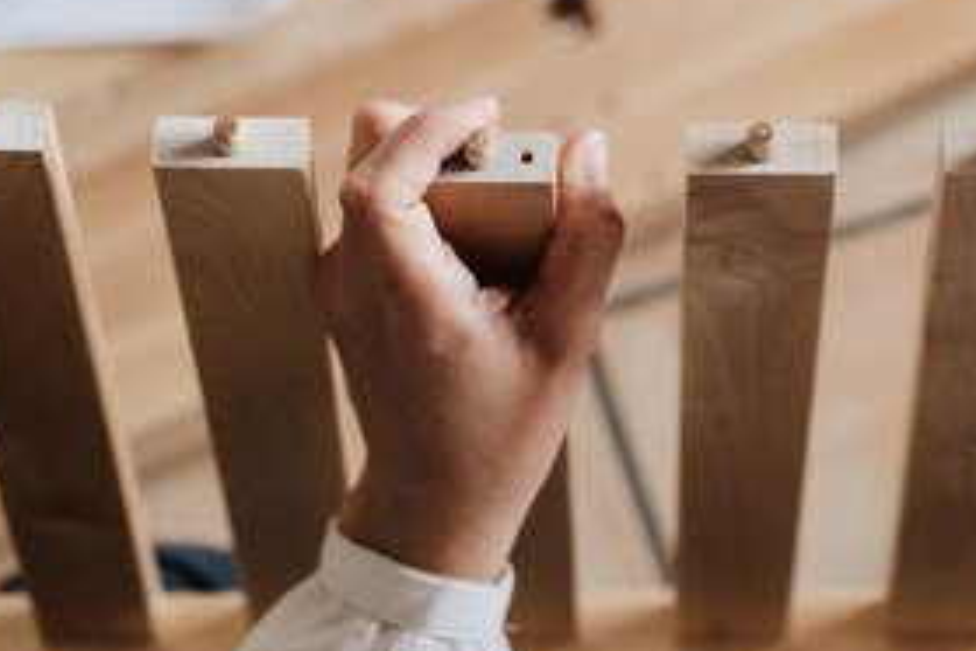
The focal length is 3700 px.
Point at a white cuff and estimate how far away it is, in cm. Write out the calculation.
Location: (414, 593)
Opposite edges: (323, 565), (501, 621)
Size in pixels = √((501 − 323)² + (621 − 565)²) = 187 px
Real size ≈ 6.3 cm
Depth = focal length × real size / size in pixels = 3700 × 6.3 / 187 = 124.7 cm
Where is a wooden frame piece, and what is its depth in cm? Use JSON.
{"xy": [29, 358], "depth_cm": 132.9}
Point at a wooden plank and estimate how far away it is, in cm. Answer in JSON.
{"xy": [760, 26], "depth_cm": 200.5}
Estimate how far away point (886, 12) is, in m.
2.023
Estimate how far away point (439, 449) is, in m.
1.240
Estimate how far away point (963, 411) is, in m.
1.378
